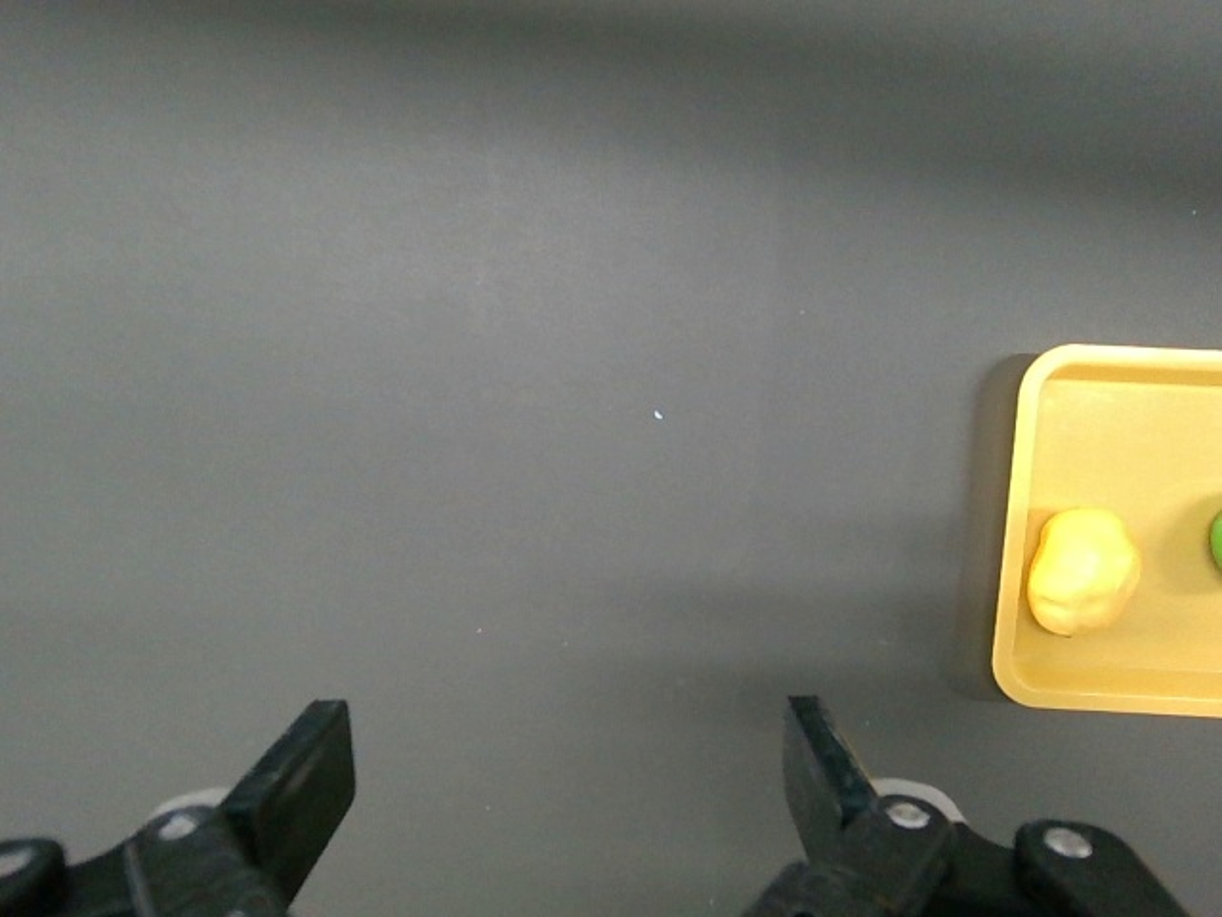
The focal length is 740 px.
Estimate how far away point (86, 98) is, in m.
0.539
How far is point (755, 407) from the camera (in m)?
0.549
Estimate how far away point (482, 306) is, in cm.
54.7
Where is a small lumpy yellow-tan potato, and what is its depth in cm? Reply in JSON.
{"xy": [1083, 577], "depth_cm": 50.2}
